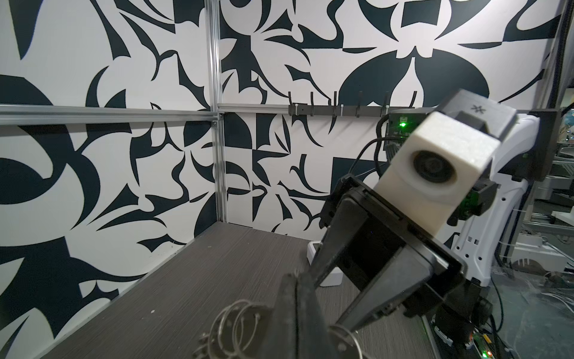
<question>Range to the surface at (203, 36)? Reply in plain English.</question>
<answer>The camera sees the surface at (203, 36) at a depth of 71.6 cm.</answer>
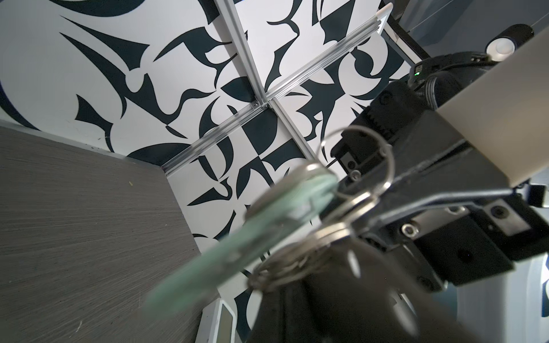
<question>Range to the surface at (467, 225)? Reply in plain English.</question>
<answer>The camera sees the surface at (467, 225) at a depth of 9.6 cm.</answer>
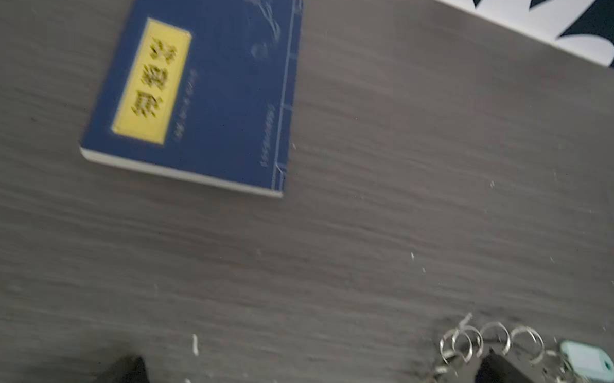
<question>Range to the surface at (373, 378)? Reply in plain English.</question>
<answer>The camera sees the surface at (373, 378) at a depth of 22.6 cm.</answer>
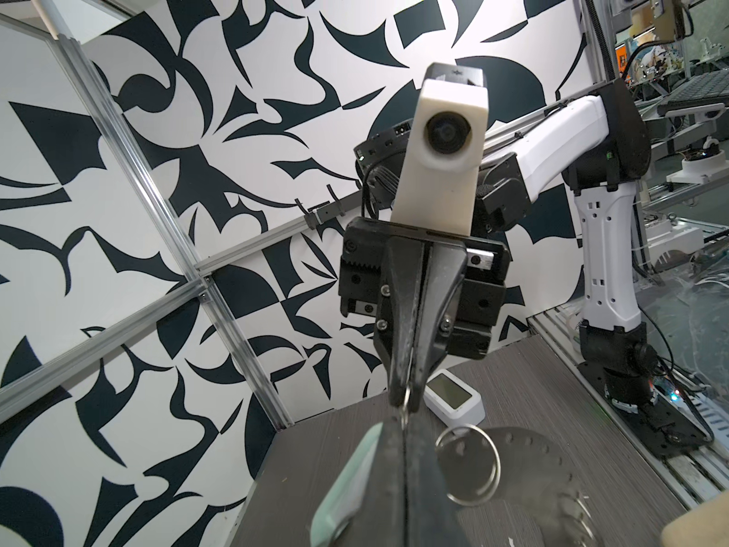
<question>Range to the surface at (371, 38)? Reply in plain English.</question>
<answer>The camera sees the surface at (371, 38) at a depth of 62.3 cm.</answer>
